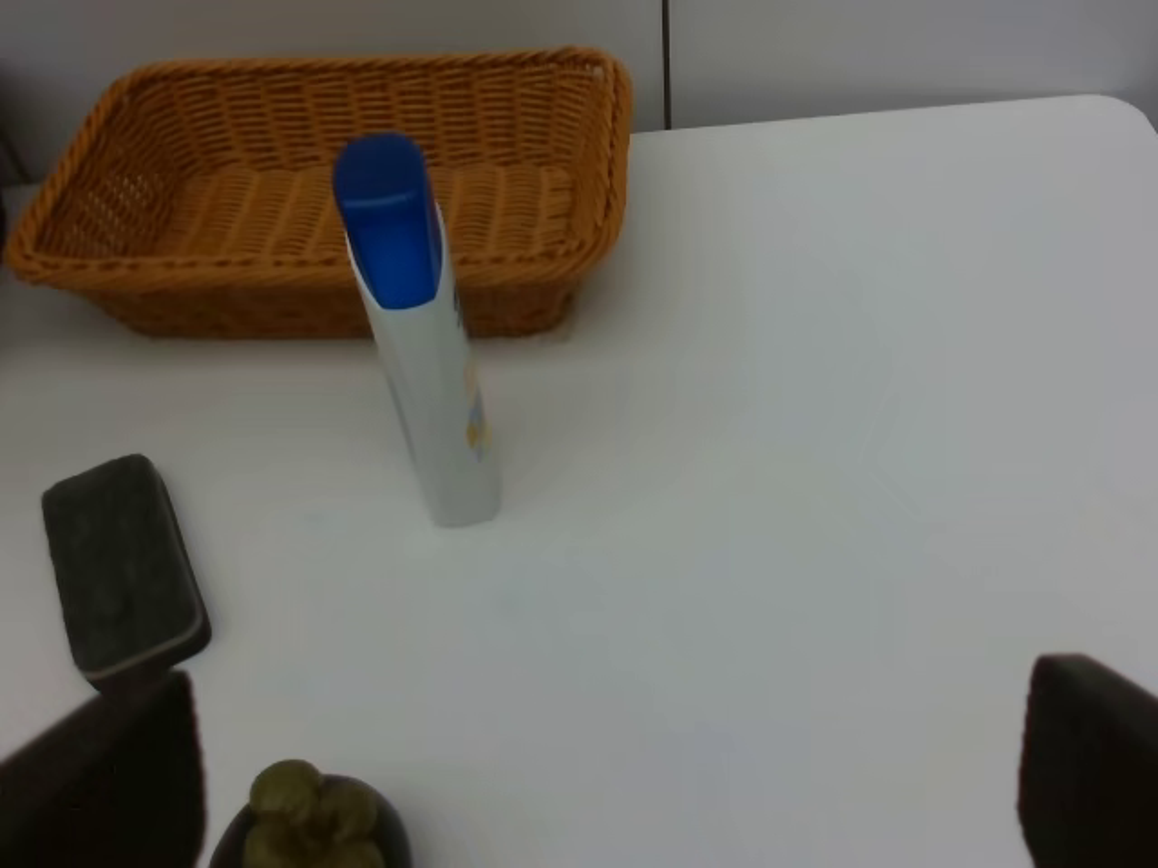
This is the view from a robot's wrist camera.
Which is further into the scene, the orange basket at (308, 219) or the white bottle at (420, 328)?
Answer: The orange basket is more distant.
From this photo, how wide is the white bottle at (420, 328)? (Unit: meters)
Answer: Something like 0.032 meters.
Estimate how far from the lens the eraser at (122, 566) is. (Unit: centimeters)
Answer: Somewhere near 44.3 centimeters.
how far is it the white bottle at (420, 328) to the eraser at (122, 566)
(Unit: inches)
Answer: The distance is about 6.6 inches.
